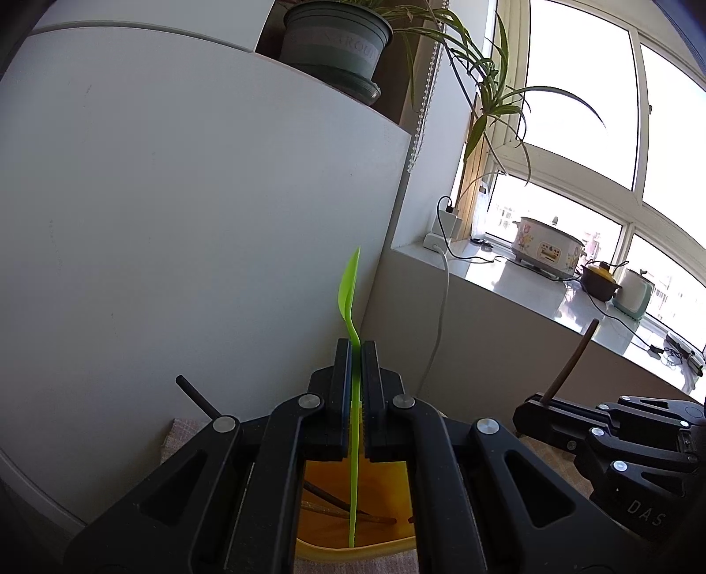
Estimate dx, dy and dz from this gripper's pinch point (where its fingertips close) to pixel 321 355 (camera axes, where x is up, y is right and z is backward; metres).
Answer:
(-0.093, -0.052, -0.312)

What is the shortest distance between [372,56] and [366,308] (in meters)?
0.418

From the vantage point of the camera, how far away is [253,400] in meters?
0.328

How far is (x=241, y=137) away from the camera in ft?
0.596

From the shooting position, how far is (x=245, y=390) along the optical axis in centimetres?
30.9

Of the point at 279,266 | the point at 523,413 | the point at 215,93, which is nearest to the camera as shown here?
the point at 523,413

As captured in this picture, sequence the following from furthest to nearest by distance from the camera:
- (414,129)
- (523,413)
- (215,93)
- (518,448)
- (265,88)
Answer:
(414,129) → (265,88) → (215,93) → (523,413) → (518,448)

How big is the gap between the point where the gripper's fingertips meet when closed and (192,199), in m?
0.158

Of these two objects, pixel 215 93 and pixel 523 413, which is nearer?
pixel 523 413

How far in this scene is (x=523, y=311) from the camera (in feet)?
1.154

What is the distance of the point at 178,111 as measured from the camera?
0.427ft

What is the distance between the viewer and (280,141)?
215 millimetres

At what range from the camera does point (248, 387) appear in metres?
0.313

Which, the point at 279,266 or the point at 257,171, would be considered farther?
the point at 279,266

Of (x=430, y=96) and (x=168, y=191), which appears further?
(x=430, y=96)

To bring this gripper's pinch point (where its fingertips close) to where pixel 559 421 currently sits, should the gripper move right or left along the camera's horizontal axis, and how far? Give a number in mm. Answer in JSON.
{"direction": "right", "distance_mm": 97}

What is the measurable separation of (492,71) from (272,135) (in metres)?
0.219

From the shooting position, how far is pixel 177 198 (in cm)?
16.2

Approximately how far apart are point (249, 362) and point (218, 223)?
17.6cm

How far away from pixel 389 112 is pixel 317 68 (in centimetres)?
19.3

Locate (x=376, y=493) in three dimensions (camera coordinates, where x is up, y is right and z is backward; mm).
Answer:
(-227, 25, -222)

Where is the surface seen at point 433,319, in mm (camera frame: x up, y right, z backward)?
(-66, 133, -437)

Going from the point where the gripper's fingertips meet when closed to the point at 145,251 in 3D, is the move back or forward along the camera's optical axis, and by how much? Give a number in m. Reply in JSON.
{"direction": "forward", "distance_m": 0.025}

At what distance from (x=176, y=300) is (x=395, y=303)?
1.177 ft

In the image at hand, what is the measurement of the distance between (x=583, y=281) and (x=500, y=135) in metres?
0.642

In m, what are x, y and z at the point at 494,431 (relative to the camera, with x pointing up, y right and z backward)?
(-0.043, 0.040, -0.061)

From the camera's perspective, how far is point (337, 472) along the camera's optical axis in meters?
0.221
